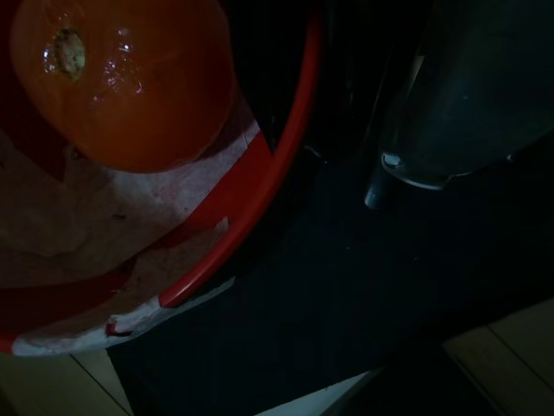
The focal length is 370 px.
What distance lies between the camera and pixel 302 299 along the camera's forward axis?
2.012ft

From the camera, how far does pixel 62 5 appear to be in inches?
3.78

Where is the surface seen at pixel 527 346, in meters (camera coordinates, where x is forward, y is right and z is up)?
(0.576, 0.402, -0.222)

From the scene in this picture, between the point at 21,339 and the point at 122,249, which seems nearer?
the point at 21,339

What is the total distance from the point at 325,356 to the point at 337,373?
35 mm

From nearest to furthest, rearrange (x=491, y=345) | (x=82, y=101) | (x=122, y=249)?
(x=82, y=101) < (x=122, y=249) < (x=491, y=345)

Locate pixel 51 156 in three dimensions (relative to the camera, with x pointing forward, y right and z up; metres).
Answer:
(0.141, -0.087, 0.020)

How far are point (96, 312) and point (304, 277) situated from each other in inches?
20.99

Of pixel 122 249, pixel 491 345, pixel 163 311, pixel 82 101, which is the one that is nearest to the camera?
pixel 163 311

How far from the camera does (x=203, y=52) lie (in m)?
0.10

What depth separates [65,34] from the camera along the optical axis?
97 mm

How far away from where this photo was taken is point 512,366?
0.58m

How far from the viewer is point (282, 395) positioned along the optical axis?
0.63 meters

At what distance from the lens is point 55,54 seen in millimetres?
99

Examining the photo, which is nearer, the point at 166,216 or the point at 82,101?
the point at 82,101

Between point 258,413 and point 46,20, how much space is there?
675 mm

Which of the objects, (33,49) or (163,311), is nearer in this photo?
(163,311)

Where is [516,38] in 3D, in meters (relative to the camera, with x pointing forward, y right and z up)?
(0.128, 0.084, 0.060)

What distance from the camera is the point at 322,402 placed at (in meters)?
0.61

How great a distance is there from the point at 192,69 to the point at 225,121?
0.02m

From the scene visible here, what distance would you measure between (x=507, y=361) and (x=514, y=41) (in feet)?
2.02

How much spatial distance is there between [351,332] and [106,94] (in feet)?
1.92

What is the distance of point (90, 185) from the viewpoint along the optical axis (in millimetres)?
142
